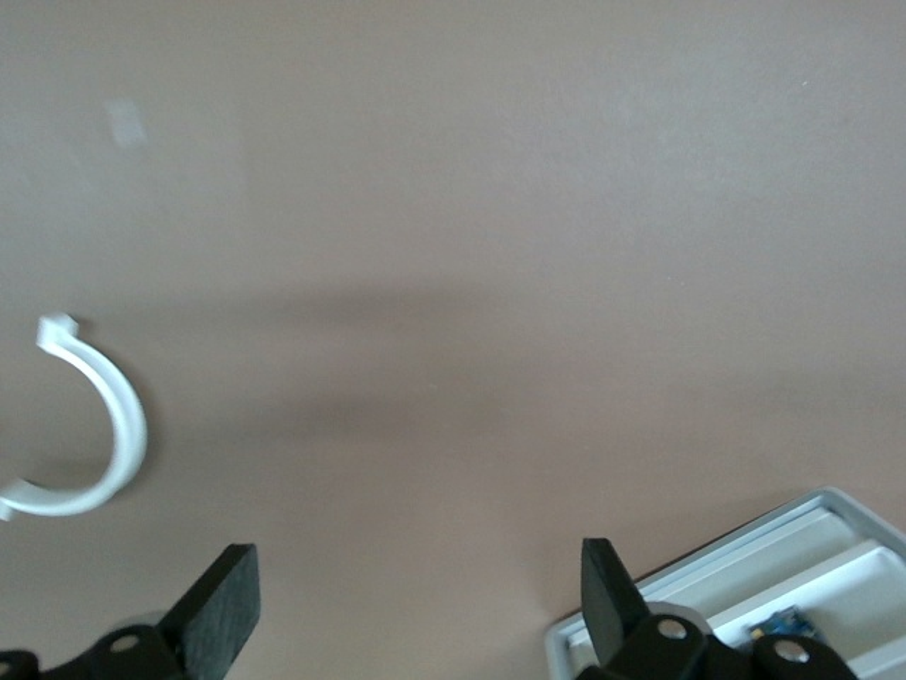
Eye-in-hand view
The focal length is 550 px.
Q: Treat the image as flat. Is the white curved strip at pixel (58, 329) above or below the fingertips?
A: above
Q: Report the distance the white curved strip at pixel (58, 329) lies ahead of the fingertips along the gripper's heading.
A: around 11.4 inches
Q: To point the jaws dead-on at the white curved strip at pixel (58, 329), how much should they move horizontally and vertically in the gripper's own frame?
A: left by 12.6 inches, then up by 2.0 inches
